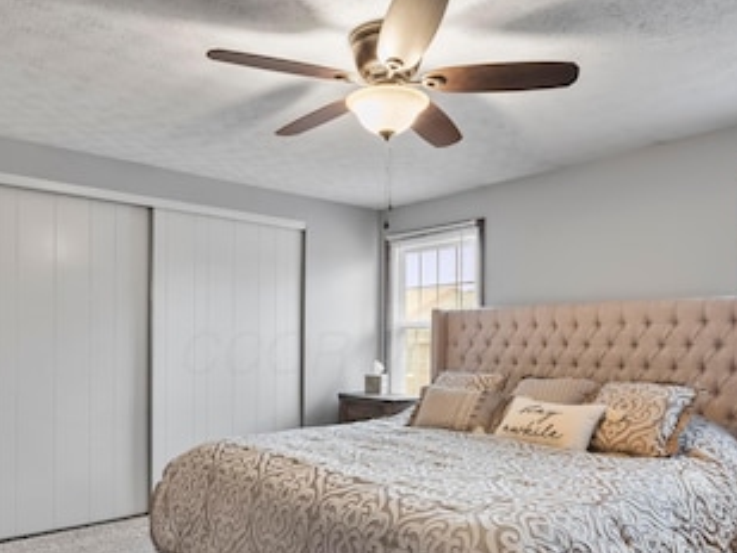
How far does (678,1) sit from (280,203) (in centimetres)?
316

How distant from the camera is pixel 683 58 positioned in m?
2.83

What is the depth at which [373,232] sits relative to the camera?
5639 millimetres

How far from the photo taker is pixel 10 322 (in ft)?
12.2

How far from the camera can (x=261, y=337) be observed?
4862mm

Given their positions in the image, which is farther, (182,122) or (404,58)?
(182,122)

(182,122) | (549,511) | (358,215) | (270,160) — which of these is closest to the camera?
(549,511)

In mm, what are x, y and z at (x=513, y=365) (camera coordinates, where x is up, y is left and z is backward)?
(-595, -929, -4212)

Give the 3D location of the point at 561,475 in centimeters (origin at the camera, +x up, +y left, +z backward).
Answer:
(-75, -71, -238)

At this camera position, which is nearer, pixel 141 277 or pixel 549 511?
pixel 549 511

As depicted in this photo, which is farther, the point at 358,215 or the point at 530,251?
the point at 358,215

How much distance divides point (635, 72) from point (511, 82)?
3.11 feet

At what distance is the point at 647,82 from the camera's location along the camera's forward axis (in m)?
3.06

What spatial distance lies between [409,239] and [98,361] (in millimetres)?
2639

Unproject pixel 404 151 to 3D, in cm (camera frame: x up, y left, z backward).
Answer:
(73, -20, -406)

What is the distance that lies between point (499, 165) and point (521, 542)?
303 centimetres

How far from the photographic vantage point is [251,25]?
248 centimetres

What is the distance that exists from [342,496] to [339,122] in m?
2.08

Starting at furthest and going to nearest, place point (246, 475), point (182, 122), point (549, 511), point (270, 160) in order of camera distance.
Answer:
point (270, 160), point (182, 122), point (246, 475), point (549, 511)

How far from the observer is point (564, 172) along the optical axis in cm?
439

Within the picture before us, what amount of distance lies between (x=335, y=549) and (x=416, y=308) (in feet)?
11.4

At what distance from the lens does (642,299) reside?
3.86 meters

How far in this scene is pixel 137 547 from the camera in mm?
3482
